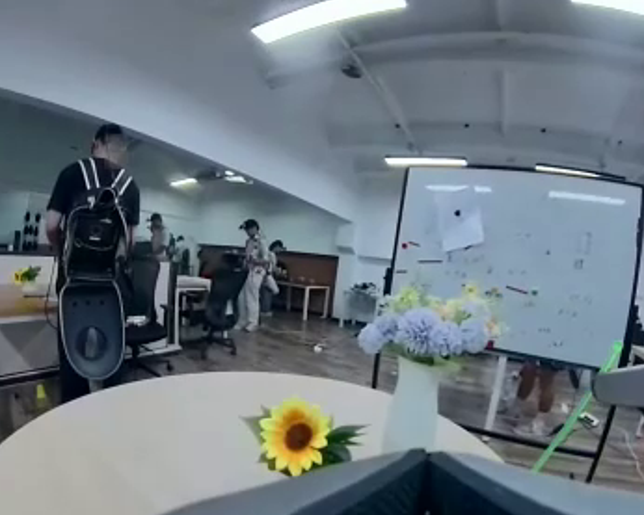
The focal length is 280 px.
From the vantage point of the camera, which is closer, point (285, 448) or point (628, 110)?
point (285, 448)

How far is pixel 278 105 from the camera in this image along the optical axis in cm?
369.5

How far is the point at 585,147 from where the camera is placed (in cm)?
265.0

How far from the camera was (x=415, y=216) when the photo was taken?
54.54 inches

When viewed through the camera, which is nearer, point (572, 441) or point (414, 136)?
point (572, 441)

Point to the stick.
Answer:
(557,441)

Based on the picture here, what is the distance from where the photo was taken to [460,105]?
10.142 ft

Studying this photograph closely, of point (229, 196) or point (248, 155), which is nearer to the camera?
point (248, 155)

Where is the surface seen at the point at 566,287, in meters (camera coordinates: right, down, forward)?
(1.008, 0.088, 0.872)

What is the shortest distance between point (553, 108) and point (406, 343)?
3730 millimetres

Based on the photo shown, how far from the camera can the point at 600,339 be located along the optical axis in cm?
73.5

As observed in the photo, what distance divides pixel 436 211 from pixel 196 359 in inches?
104.74

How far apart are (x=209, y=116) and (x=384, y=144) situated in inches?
96.71

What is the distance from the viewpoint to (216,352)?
3.094 m

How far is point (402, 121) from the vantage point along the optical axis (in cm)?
363.2

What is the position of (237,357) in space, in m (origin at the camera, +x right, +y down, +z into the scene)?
(-0.943, 1.026, 3.002)

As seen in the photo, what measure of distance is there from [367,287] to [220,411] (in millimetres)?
4408

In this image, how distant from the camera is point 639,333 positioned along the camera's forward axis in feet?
7.500
